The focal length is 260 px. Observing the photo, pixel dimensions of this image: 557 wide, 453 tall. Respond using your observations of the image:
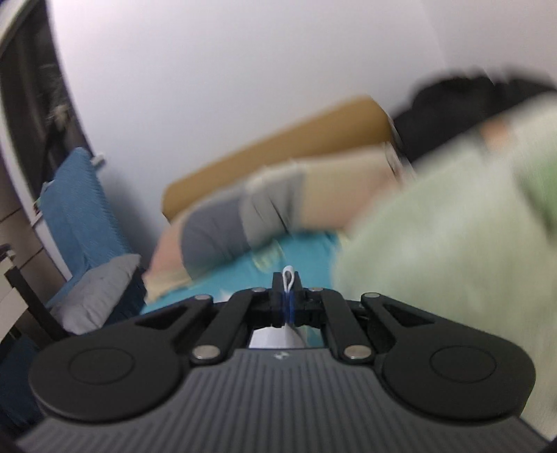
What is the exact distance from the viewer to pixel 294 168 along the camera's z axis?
589 millimetres

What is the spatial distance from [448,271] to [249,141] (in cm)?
83.8

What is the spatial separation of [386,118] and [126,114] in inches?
39.00

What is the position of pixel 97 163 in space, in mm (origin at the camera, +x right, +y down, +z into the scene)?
(-838, -247, 932)

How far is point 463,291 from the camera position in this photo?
14.5 cm

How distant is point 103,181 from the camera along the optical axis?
1008mm

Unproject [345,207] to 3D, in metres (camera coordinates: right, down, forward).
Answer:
(0.119, -0.021, 0.490)

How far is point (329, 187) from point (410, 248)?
0.33m

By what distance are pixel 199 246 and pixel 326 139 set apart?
481mm

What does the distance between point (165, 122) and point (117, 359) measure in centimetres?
101.3

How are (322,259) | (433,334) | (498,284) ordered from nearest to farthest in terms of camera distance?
1. (433,334)
2. (498,284)
3. (322,259)

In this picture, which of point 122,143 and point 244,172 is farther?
point 122,143

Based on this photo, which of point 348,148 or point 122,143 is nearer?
point 348,148

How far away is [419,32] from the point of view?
2.158 feet

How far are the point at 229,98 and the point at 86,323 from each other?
0.89 meters

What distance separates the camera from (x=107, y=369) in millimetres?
43

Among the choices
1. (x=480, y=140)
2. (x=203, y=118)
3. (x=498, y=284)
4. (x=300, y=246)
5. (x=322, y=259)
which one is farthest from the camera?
(x=203, y=118)

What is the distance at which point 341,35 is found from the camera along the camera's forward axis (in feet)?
2.31

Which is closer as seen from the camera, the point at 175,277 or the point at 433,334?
the point at 433,334

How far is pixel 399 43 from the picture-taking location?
0.69 meters

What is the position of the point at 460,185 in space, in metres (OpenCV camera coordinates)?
(0.151, -0.028, 0.184)

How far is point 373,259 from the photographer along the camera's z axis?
23.0 cm

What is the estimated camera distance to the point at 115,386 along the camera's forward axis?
3.9 cm
